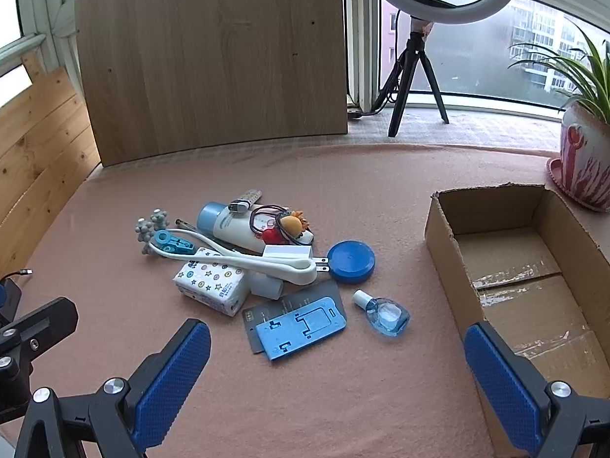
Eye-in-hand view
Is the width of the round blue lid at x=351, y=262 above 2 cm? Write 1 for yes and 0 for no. 1
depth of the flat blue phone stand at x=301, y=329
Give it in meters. about 0.253 m
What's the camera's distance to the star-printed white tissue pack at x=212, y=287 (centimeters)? about 25.6 cm
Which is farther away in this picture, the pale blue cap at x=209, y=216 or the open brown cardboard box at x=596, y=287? the pale blue cap
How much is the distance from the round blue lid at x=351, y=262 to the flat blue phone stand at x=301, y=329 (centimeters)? about 8.3 cm
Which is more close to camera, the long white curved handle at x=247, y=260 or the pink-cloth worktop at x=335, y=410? the pink-cloth worktop
